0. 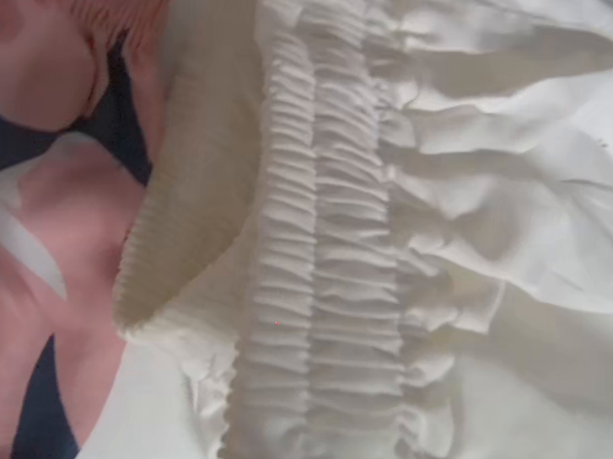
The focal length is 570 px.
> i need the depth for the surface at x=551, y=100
Close to 188 mm.
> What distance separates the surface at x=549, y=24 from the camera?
That's 187 mm.
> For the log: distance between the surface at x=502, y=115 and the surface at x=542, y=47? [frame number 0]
It's about 27 mm.
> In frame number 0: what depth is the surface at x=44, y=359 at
Maybe 154 mm.
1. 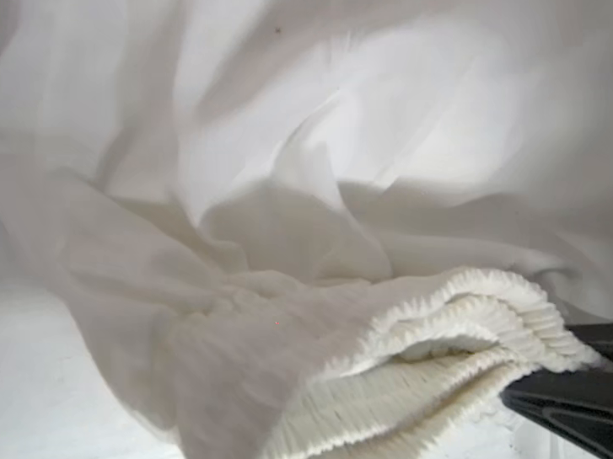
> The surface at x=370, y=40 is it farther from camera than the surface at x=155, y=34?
yes
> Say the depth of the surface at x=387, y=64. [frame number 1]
Somewhere near 209 mm.
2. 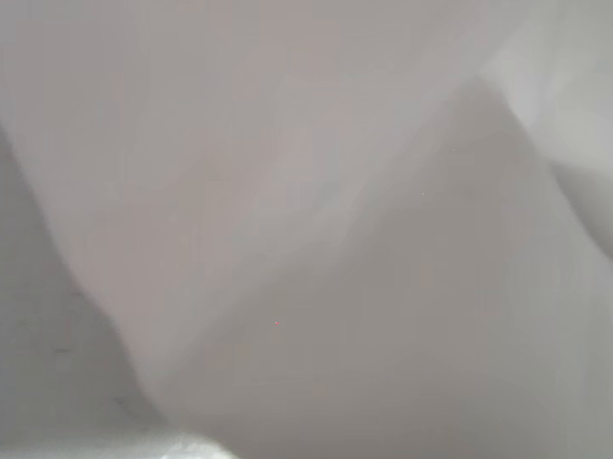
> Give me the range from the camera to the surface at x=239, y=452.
I'd estimate 125 mm.
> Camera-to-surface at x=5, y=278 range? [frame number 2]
It's roughly 114 mm from the lens.
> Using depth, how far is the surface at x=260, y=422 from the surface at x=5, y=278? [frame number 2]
I get 60 mm.
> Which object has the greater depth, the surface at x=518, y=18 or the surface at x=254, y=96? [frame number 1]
I think the surface at x=518, y=18.
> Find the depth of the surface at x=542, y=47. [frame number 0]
Approximately 182 mm.
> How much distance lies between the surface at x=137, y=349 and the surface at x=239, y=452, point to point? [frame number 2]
31 mm or so.
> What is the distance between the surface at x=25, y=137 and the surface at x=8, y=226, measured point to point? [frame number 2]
That's roughly 18 mm.
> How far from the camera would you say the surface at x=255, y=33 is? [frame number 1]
Roughly 190 mm from the viewpoint.
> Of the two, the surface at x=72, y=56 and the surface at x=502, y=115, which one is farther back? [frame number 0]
Looks like the surface at x=502, y=115.
